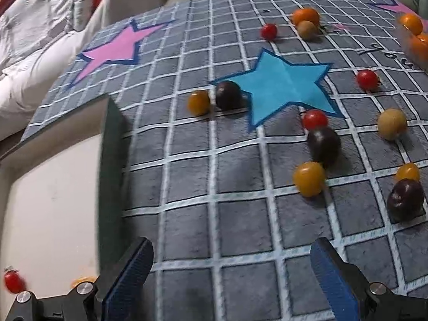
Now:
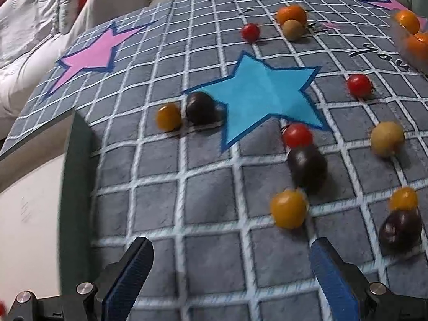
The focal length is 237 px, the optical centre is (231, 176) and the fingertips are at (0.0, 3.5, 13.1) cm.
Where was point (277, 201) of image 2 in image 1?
[299, 171]
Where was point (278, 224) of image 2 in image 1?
[300, 192]
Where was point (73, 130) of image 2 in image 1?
[108, 112]
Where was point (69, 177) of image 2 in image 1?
[105, 153]
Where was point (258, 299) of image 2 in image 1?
[284, 258]
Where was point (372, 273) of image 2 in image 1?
[383, 237]
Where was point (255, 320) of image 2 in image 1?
[282, 277]
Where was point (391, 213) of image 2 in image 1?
[396, 183]
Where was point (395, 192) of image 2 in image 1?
[399, 168]
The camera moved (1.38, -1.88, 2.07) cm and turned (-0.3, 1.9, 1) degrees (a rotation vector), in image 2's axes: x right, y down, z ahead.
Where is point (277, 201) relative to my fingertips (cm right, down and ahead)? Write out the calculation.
Same point in image 1: (299, 171)
Lens distortion: small
Without the rotation = (299, 171) rotated by (0.3, -1.9, -1) degrees = (290, 169)
Disparity in y = 169 - 201 = -32 px
Pixels from centre = 169 - 176 = -7 px
Depth = (focal length · move down - pixels from centre · move ahead) / disparity = (237 · (-1.88) - (-7) · 2.07) / (-32) = (-445.56 - (-14.49)) / (-32) = -431.07 / (-32) = 13.5 cm
Right of the camera = (x - centre x) · depth / focal length = (277 - 231) · 13.5 / 237 = 2.6 cm
Down from the camera = (y - centre y) · depth / focal length = (201 - 176) · 13.5 / 237 = 1.4 cm
From the fingertips = (right, down, depth) - fingertips = (2.6, 1.4, 13.5) - (0.0, 3.5, 13.1) = (2.6, -2.1, 0.4) cm
Is that point where the fingertips would close? no
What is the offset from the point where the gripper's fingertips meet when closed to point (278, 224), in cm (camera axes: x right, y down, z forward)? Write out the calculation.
Same point in image 1: (300, 192)
Lens distortion: small
Without the rotation = (300, 192) rotated by (0.3, -1.9, -1) degrees = (292, 189)
Disparity in y = 189 - 224 = -35 px
Pixels from centre = 189 - 176 = 13 px
Depth = (focal length · move down - pixels from centre · move ahead) / disparity = (237 · (-1.88) - 13 · 2.07) / (-35) = (-445.56 - 26.91) / (-35) = -472.47 / (-35) = 13.5 cm
Right of the camera = (x - centre x) · depth / focal length = (278 - 231) · 13.5 / 237 = 2.7 cm
Down from the camera = (y - centre y) · depth / focal length = (224 - 176) · 13.5 / 237 = 2.7 cm
From the fingertips = (right, down, depth) - fingertips = (2.7, 2.7, 13.5) - (0.0, 3.5, 13.1) = (2.7, -0.8, 0.4) cm
Is that point where the fingertips would close? maybe
